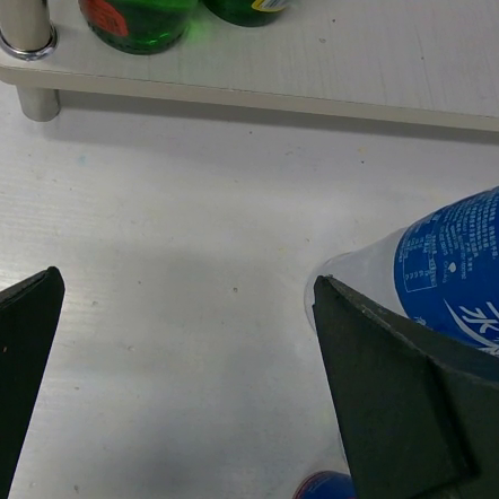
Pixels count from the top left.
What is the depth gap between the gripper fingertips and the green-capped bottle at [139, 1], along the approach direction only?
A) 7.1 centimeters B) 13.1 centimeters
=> B
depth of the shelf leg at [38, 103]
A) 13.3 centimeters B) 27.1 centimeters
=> B
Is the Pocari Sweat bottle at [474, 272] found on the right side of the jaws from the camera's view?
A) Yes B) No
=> A
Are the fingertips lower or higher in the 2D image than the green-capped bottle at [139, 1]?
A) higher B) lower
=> B
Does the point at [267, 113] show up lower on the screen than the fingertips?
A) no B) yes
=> A
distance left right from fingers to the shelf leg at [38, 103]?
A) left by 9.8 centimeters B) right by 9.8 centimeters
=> A
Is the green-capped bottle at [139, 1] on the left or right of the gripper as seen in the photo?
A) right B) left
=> B
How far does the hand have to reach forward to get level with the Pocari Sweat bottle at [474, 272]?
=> 1.3 centimeters
